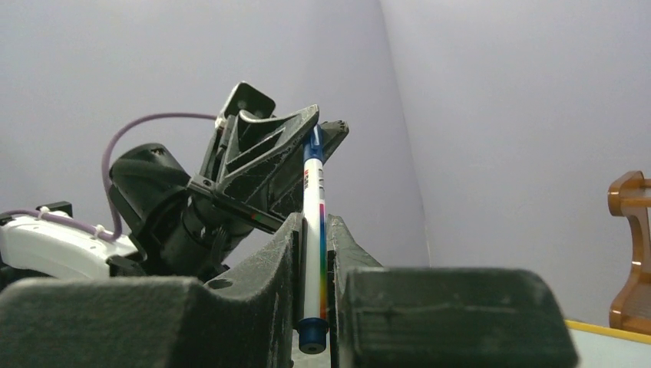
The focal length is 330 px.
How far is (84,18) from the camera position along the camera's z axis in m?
0.621

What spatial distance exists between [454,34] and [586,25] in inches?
10.80

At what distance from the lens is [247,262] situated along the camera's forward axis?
0.312ft

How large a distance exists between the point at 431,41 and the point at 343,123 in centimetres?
73.1

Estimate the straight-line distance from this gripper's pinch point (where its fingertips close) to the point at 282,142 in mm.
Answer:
66

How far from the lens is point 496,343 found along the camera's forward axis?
31 mm

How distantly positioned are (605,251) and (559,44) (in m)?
0.367

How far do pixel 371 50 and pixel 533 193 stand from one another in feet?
1.794

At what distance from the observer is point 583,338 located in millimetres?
254

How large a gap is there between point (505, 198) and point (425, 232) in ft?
1.031

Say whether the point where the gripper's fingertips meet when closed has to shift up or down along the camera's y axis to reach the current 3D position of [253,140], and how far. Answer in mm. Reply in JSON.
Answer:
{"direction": "up", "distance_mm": 50}

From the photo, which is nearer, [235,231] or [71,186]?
[235,231]

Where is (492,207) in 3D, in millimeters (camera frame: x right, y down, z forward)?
(370, 57, 763)

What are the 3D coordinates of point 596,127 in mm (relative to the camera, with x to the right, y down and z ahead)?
(437, -91, 544)

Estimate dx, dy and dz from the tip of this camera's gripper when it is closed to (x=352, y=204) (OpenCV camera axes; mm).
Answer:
(62, 39, 740)

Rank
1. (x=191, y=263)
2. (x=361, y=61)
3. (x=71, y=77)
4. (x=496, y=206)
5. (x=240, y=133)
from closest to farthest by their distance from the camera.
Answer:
1. (x=240, y=133)
2. (x=191, y=263)
3. (x=71, y=77)
4. (x=496, y=206)
5. (x=361, y=61)

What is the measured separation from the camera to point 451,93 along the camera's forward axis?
0.797m

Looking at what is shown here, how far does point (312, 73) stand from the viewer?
2.737 feet

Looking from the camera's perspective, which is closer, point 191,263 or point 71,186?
point 191,263

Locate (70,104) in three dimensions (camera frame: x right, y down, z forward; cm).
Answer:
(-48.6, -14.5, 61.2)

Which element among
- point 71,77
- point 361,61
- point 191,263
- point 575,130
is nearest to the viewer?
point 191,263

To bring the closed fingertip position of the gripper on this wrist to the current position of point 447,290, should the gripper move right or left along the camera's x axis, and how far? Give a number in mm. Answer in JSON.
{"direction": "right", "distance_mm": 18}

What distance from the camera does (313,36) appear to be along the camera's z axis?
835mm

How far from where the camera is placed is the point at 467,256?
87.1cm

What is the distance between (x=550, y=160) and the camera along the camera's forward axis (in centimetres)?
62.0

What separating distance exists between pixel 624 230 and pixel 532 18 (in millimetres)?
398

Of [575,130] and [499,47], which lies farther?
[499,47]
